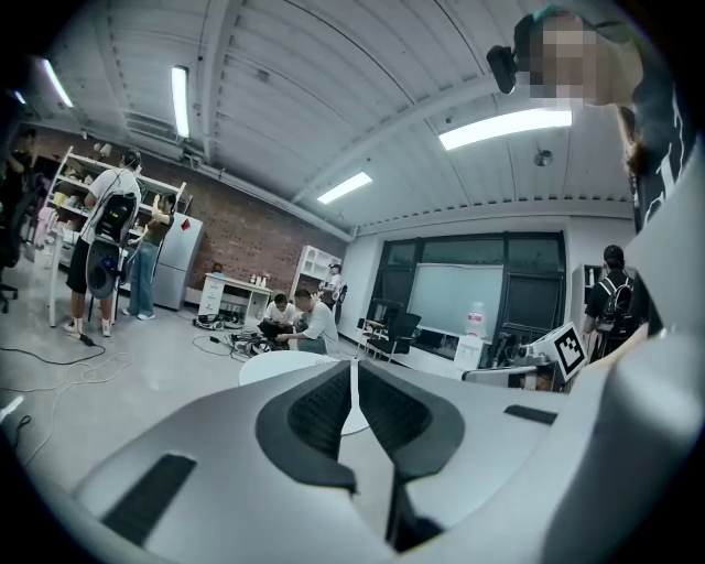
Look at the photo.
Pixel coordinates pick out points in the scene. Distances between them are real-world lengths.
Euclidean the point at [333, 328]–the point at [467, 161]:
2.68 m
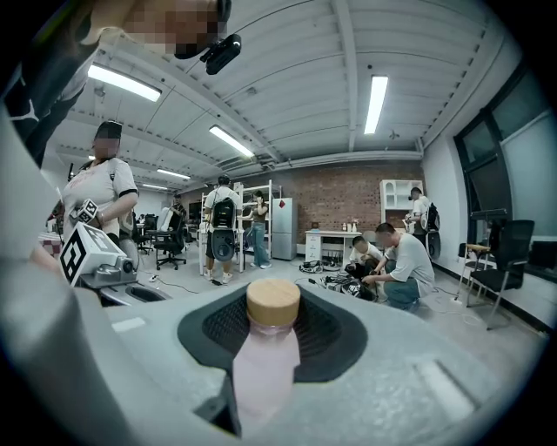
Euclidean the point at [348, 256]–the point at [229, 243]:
2.51 m
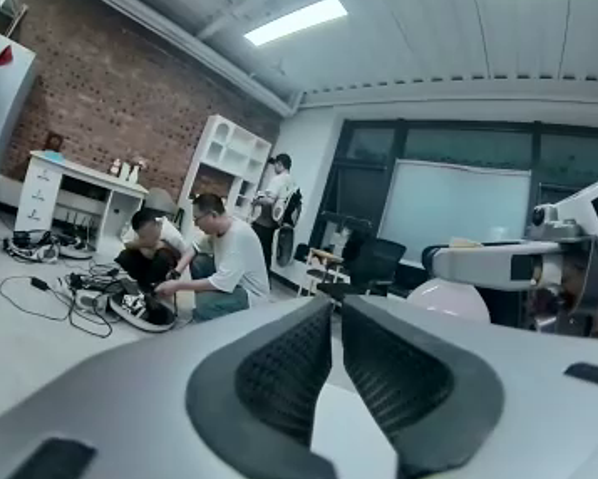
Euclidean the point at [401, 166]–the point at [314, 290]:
1.89 m
